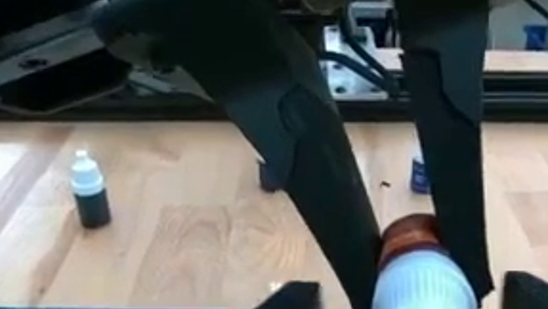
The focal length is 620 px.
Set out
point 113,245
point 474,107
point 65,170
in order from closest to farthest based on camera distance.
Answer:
point 474,107 → point 113,245 → point 65,170

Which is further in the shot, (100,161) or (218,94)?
(100,161)

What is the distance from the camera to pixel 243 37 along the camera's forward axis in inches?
4.50

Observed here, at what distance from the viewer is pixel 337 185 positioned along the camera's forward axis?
11.6cm

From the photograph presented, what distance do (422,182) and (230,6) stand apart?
331mm

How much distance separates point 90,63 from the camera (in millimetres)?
169

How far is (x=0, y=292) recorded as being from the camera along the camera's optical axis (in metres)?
0.35

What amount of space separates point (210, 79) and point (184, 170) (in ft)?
1.15

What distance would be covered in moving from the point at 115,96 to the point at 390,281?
0.47 m

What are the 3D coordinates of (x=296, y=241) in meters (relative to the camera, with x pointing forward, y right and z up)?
(0.382, 0.015, -0.054)

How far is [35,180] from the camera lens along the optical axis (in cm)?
46.0

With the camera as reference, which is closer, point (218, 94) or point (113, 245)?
point (218, 94)

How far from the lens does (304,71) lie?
0.405ft

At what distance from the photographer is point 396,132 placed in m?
0.51

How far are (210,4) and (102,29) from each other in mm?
20

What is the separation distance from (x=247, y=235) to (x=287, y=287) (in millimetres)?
296

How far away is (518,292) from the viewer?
0.09 metres

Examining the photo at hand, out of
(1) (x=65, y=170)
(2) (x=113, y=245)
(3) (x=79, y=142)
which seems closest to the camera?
(2) (x=113, y=245)

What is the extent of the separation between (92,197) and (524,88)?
0.39m

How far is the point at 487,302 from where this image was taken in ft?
1.06

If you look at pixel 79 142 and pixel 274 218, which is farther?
pixel 79 142

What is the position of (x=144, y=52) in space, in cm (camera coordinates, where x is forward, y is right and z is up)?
(12.1, -2.4, 1.9)

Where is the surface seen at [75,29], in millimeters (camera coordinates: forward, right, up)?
(143, -43, 27)
